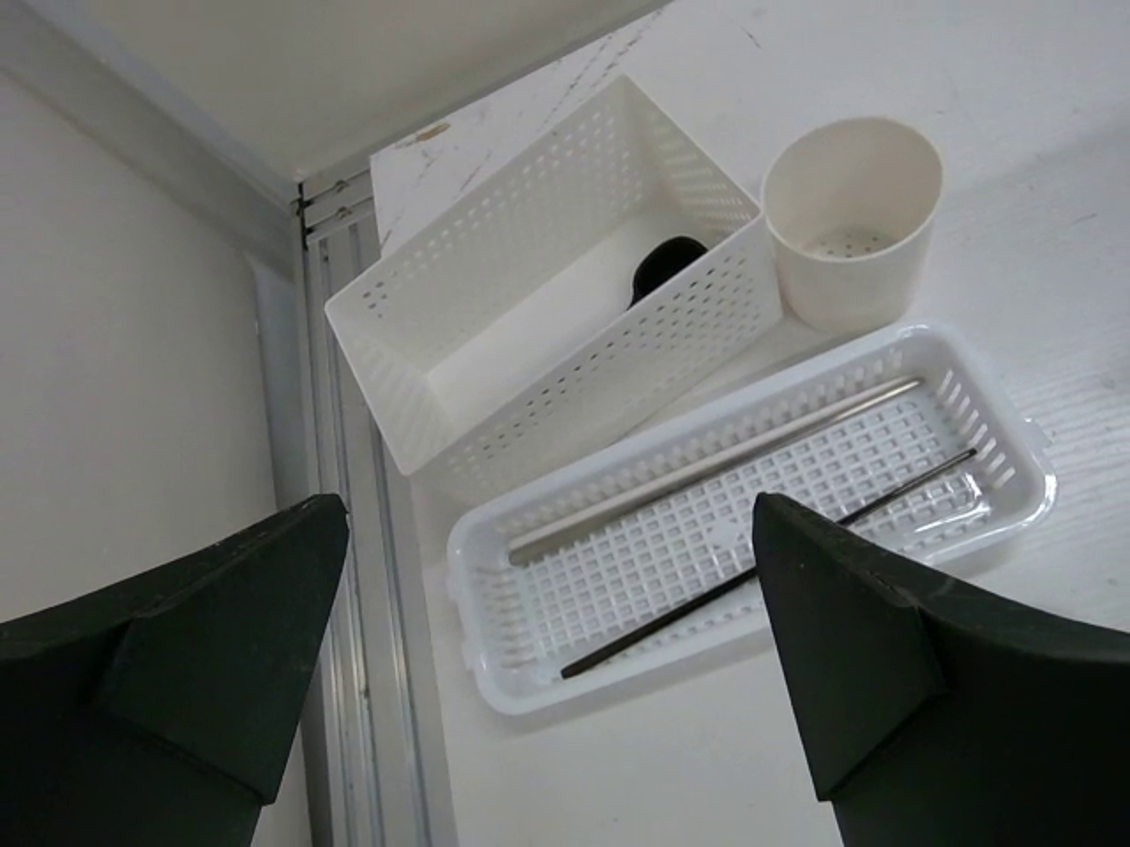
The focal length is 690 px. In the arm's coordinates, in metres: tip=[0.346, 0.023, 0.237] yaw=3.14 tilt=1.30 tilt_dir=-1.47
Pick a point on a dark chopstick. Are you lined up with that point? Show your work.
Dark chopstick: pixel (703, 600)
Going straight down, the gripper lands at: (719, 625)
Gap right in the picture ≈ -0.006 m
Gap up in the picture ≈ 0.012 m
Picture right, in the arm's axes = (cos(yaw), sin(yaw)) = (cos(3.14), sin(3.14)) = (-1.000, 0.002)
Picture up, in the arm's axes = (-sin(yaw), cos(yaw)) = (-0.002, -1.000)
Move = gap right × picture right + gap up × picture up = -0.006 × (-1.000, 0.002) + 0.012 × (-0.002, -1.000) = (0.006, -0.012) m
Goal = tip + move = (0.346, 0.023) + (0.006, -0.012) = (0.352, 0.011) m
Length of the move = √(0.006² + (-0.012)²) = 0.013 m
Lined up (within 0.02 m)? 0.013 < 0.02, so yes
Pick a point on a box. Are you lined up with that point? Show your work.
Box: pixel (548, 371)
Going straight down, the gripper lands at: (719, 625)
Gap right in the picture ≈ -0.048 m
Gap up in the picture ≈ 0.100 m
Picture right, in the arm's axes = (cos(yaw), sin(yaw)) = (cos(3.14), sin(3.14)) = (-1.000, 0.002)
Picture up, in the arm's axes = (-sin(yaw), cos(yaw)) = (-0.002, -1.000)
Move = gap right × picture right + gap up × picture up = -0.048 × (-1.000, 0.002) + 0.100 × (-0.002, -1.000) = (0.048, -0.100) m
Goal = tip + move = (0.346, 0.023) + (0.048, -0.100) = (0.394, -0.077) m
Length of the move = √(0.048² + (-0.100)²) = 0.111 m
Lined up (within 0.02 m)? 0.111 ≥ 0.02, so no
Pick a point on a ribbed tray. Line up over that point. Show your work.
Ribbed tray: pixel (989, 415)
Going straight down, the gripper lands at: (719, 625)
Gap right in the picture ≈ 0.130 m
Gap up in the picture ≈ 0.078 m
Picture right, in the arm's axes = (cos(yaw), sin(yaw)) = (cos(3.14), sin(3.14)) = (-1.000, 0.002)
Picture up, in the arm's axes = (-sin(yaw), cos(yaw)) = (-0.002, -1.000)
Move = gap right × picture right + gap up × picture up = 0.130 × (-1.000, 0.002) + 0.078 × (-0.002, -1.000) = (-0.130, -0.078) m
Goal = tip + move = (0.346, 0.023) + (-0.130, -0.078) = (0.216, -0.055) m
Length of the move = √((-0.130)² + (-0.078)²) = 0.152 m
Lined up before moving (within 0.02 m)? 0.152 ≥ 0.02, so no
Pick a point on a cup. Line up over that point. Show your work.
Cup: pixel (851, 212)
Going straight down, the gripper lands at: (719, 625)
Gap right in the picture ≈ 0.094 m
Gap up in the picture ≈ 0.206 m
Picture right, in the arm's axes = (cos(yaw), sin(yaw)) = (cos(3.14), sin(3.14)) = (-1.000, 0.002)
Picture up, in the arm's axes = (-sin(yaw), cos(yaw)) = (-0.002, -1.000)
Move = gap right × picture right + gap up × picture up = 0.094 × (-1.000, 0.002) + 0.206 × (-0.002, -1.000) = (-0.094, -0.206) m
Goal = tip + move = (0.346, 0.023) + (-0.094, -0.206) = (0.252, -0.183) m
Length of the move = √((-0.094)² + (-0.206)²) = 0.226 m
Lined up before moving (within 0.02 m)? 0.226 ≥ 0.02, so no
